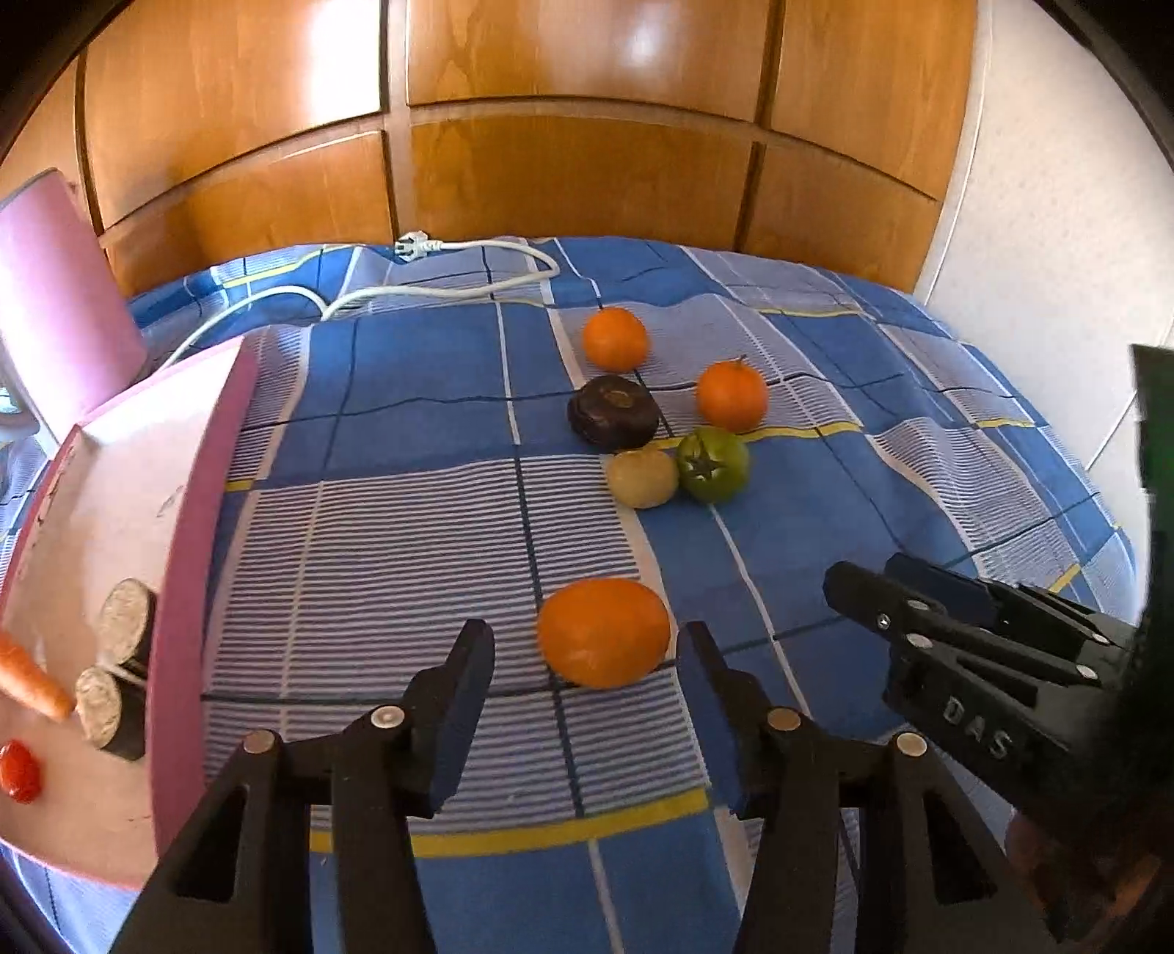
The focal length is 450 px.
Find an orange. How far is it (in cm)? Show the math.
Position in the image: (601, 630)
Edges: (603, 578), (603, 688)
Size in pixels = 688 - 578 = 110 px
True size ≈ 3.2 cm
Distance from the camera = focal length * true size / size in pixels = 450 * 3.2 / 110 = 13.1 cm
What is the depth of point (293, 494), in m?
0.17
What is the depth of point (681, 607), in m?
0.15
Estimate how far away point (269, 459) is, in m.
0.18
